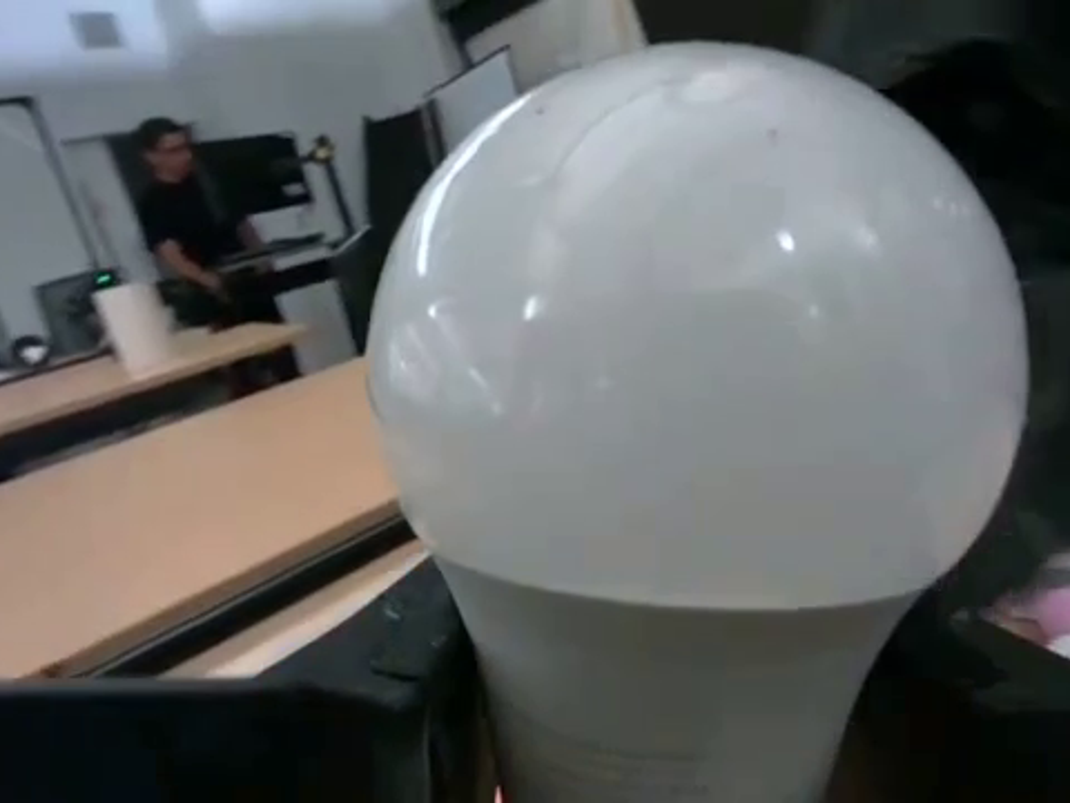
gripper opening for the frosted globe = 6.1 centimeters.
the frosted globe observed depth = 6.0 centimeters.
